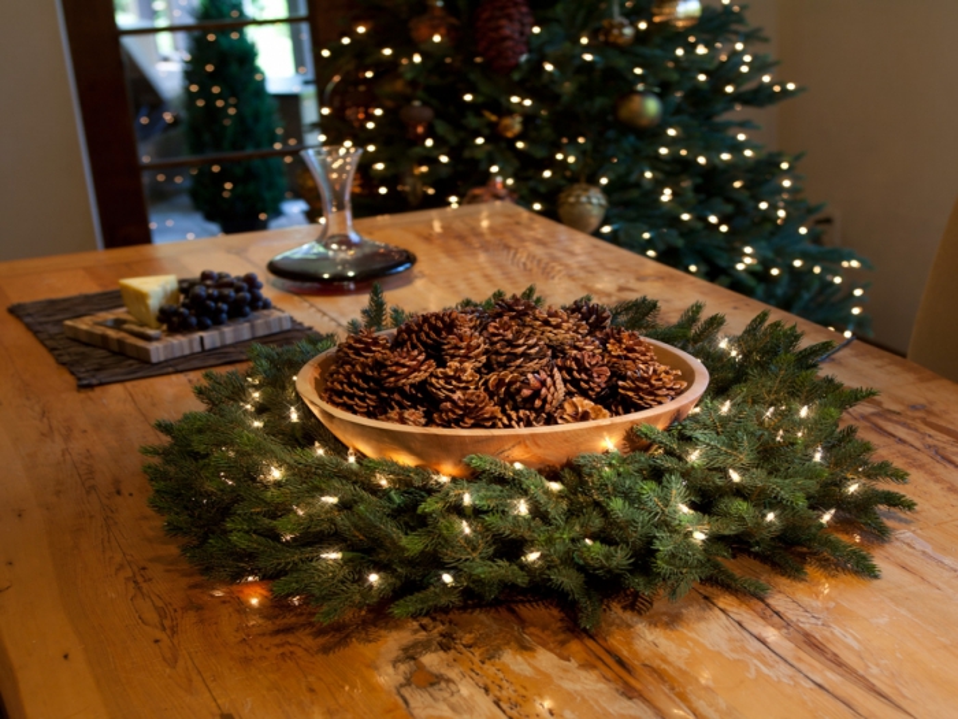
Question: Please tell me the depth of the pile of pine cones @ column 500, row 367 as seen from the camera. (in m) Leave out the unit.
Answer: 1.54

Question: What's the camera's distance to the bunch of grapes @ column 214, row 301 in m? Leave out the unit.
Answer: 2.06

Question: Nearer to camera: the evergreen wreath @ column 520, row 512, or point column 245, row 317?
Answer: evergreen wreath @ column 520, row 512

Question: is point column 184, row 589 nearer to camera compared to point column 158, row 358
Return a boolean.
Answer: true

Question: What's the distance between the wooden bowl @ column 497, row 440 and the bunch of grapes @ column 214, row 301 in m? Leave out the unit.
Answer: 0.75

